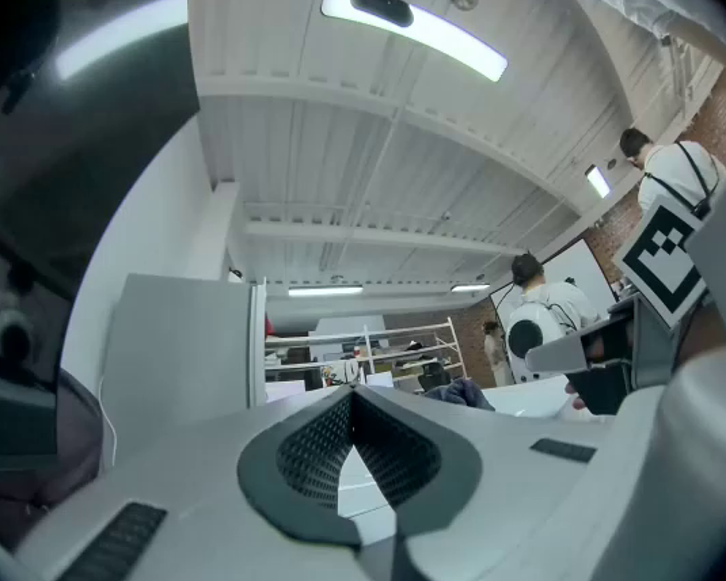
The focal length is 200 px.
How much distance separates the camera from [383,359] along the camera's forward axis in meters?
3.590

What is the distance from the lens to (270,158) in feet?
4.959

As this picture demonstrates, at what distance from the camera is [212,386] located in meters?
0.520

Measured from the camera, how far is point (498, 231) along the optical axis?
127.38 inches

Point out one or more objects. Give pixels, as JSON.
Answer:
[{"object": "cloth", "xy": [463, 395]}]

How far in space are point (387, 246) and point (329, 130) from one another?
1885 mm

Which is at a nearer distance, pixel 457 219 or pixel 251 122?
pixel 251 122

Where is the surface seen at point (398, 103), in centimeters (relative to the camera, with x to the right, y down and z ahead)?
(27.3, -134.0, 115.9)

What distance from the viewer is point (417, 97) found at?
1.255 meters

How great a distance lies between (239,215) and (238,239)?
249 mm

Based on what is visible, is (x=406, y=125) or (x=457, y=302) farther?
(x=457, y=302)

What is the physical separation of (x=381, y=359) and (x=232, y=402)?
325.0 cm

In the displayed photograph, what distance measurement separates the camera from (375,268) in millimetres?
3609

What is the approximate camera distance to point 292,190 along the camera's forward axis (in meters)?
1.885

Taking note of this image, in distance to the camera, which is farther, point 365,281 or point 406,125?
point 365,281

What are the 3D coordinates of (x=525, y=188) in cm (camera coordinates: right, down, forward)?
(234.6, -143.4, 233.6)

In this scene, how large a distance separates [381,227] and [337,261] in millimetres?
910

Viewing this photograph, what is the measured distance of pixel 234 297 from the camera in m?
0.669
